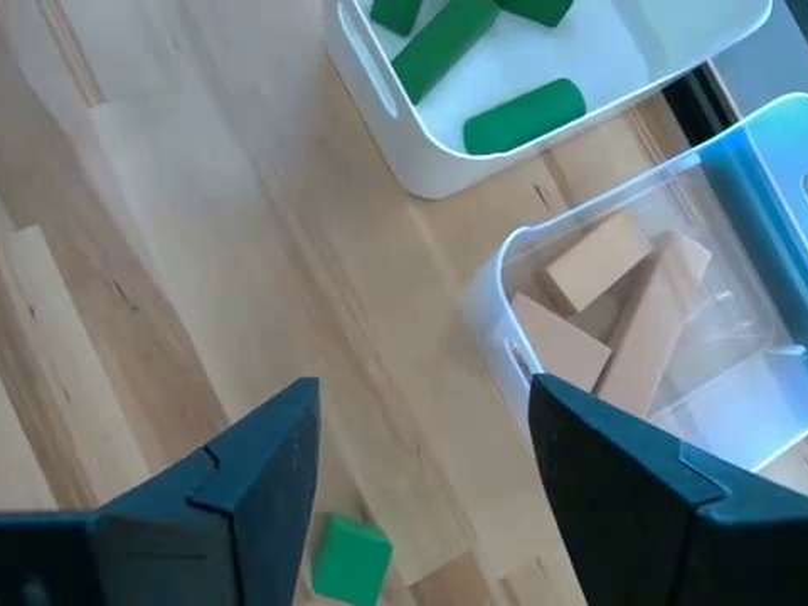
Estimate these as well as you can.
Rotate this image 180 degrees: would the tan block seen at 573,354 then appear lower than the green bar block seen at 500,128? no
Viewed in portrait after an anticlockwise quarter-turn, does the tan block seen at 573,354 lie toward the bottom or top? top
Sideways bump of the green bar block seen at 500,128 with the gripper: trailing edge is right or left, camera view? left
